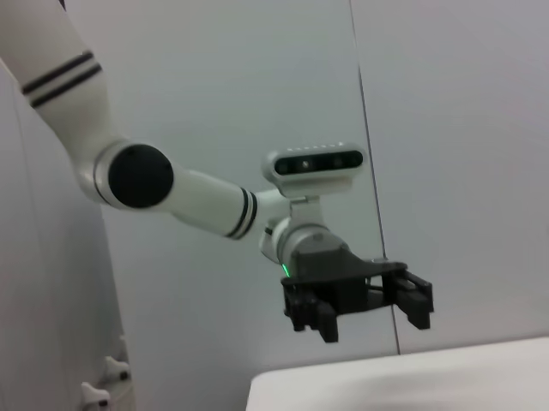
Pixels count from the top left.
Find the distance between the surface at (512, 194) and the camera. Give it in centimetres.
It's about 72.4 centimetres away.
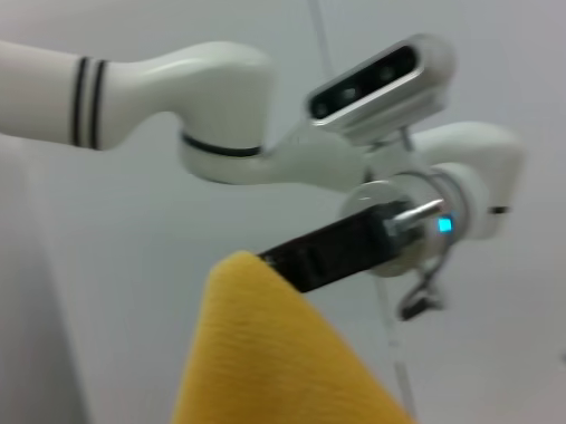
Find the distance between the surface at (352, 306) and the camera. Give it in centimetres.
It's about 81.4 centimetres away.
